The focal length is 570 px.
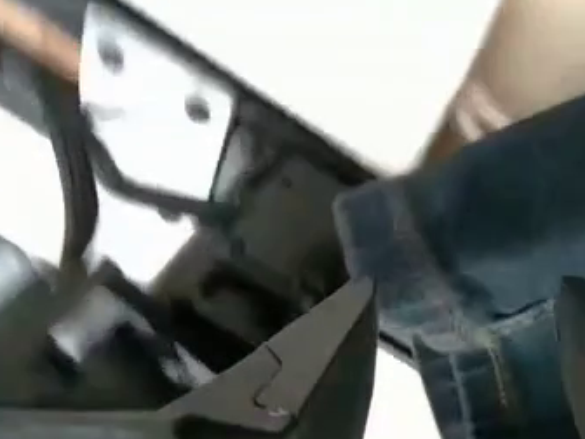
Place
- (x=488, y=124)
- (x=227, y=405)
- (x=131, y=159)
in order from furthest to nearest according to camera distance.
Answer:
(x=131, y=159) > (x=488, y=124) > (x=227, y=405)

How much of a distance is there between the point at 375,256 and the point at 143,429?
11.6cm

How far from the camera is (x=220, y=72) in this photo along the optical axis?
165 mm

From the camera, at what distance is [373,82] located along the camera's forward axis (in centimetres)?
14.1

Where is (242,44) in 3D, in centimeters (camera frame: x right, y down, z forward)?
(-1.3, -4.7, 15.5)

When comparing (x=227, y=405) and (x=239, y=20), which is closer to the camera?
(x=227, y=405)

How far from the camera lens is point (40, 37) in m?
0.19

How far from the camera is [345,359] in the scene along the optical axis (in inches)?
2.99

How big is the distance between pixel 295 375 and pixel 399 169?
0.319 ft

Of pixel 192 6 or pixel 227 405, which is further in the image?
pixel 192 6

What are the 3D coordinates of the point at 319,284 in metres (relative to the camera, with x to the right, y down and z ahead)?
(0.007, 0.016, 0.141)

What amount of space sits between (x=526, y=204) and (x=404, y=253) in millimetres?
35

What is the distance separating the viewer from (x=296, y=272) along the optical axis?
14.1cm

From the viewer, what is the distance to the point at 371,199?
15.6cm

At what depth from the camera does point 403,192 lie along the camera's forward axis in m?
0.15

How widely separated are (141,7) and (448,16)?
0.287 ft

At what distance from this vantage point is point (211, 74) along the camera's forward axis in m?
0.17

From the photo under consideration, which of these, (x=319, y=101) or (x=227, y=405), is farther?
(x=319, y=101)

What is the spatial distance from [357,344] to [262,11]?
0.320 feet

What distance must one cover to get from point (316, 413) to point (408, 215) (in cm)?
9.1

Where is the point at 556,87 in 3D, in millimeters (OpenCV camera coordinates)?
(67, -33, 133)

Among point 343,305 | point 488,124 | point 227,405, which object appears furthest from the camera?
point 488,124

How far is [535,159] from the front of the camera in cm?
13.0
